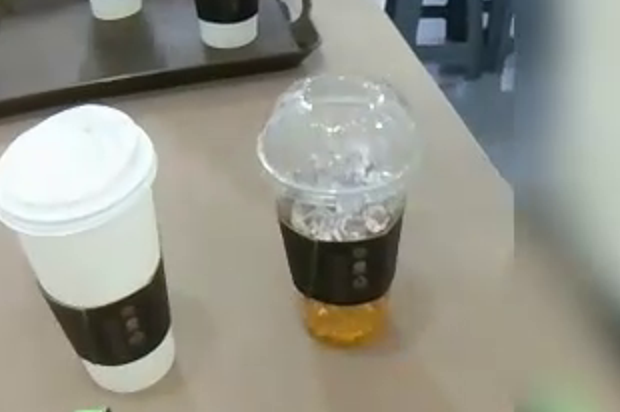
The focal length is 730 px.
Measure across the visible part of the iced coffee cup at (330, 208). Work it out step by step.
Physical span ≈ 7.1 cm
Edge pixels: (276, 199), (400, 221)
Span in the image = √((400 − 276)² + (221 − 199)²) = 126 px
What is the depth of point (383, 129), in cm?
37.5
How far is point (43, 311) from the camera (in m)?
0.475
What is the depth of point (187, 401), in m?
0.429
